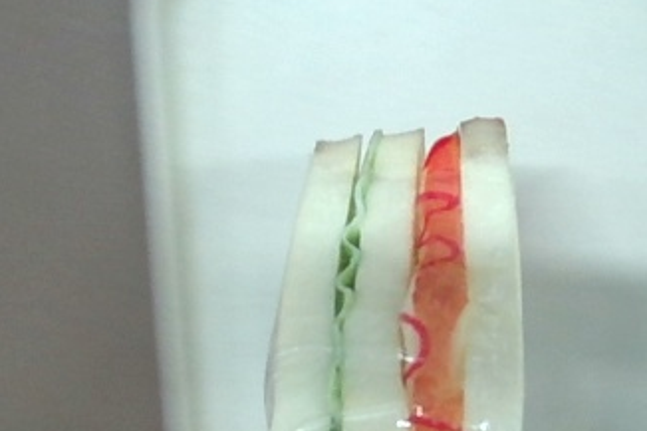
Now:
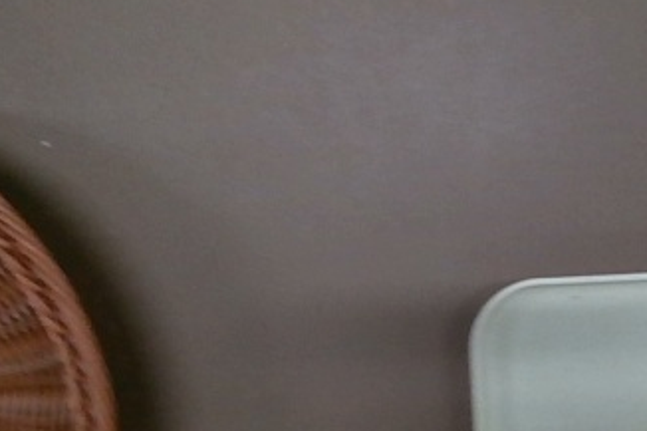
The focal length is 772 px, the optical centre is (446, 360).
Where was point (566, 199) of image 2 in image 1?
out of view
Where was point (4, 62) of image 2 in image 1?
out of view
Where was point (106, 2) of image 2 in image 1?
out of view
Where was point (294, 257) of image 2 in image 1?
out of view
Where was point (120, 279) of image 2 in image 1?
out of view
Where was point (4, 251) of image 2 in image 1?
out of view
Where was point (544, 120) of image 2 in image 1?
out of view
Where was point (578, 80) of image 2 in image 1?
out of view
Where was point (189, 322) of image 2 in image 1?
out of view
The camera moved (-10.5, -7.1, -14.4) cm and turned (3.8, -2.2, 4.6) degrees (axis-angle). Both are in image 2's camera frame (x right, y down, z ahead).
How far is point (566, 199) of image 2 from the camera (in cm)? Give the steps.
In image 1: out of view, so can't triangulate
Estimated depth ≈ 36.9 cm
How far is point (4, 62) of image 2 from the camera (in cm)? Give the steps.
In image 1: out of view, so can't triangulate
Estimated depth ≈ 36.9 cm
